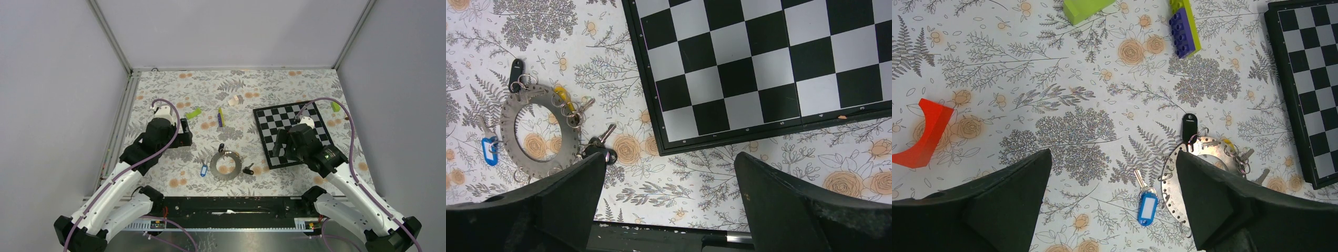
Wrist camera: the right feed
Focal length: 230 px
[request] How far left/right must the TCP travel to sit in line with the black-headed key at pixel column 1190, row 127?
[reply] 11.3 centimetres to the right.
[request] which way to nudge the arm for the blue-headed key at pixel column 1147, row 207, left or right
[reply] That's right.
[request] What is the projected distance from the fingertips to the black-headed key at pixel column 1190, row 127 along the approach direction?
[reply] I'd say 13.8 centimetres.
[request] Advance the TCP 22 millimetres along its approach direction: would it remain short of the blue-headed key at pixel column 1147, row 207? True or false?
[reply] true
